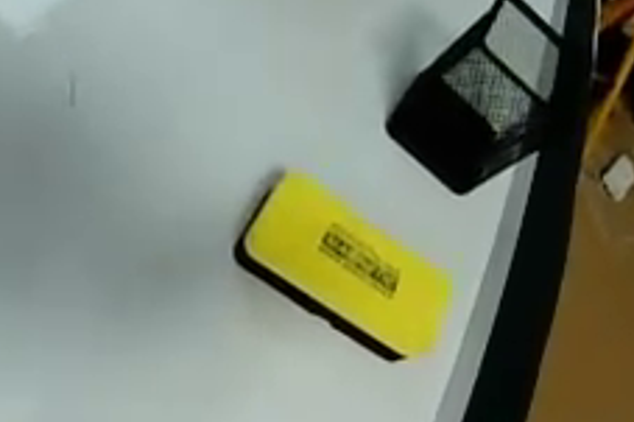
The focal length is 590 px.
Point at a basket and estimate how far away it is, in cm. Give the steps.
Position in the image: (476, 107)
Endpoints: (443, 54), (538, 149)
Size in pixels = √((538 − 443)² + (149 − 54)²) = 134 px
Actual size ≈ 7.7 cm
Depth = focal length × actual size / size in pixels = 590 × 7.7 / 134 = 33.9 cm
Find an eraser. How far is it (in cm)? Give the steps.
Position in the image: (342, 264)
Endpoints: (258, 209), (441, 328)
Size in pixels = √((441 − 258)² + (328 − 209)²) = 218 px
Actual size ≈ 11.2 cm
Depth = focal length × actual size / size in pixels = 590 × 11.2 / 218 = 30.3 cm
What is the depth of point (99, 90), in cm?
28.9
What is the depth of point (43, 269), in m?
0.24
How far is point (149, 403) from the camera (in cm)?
24.0
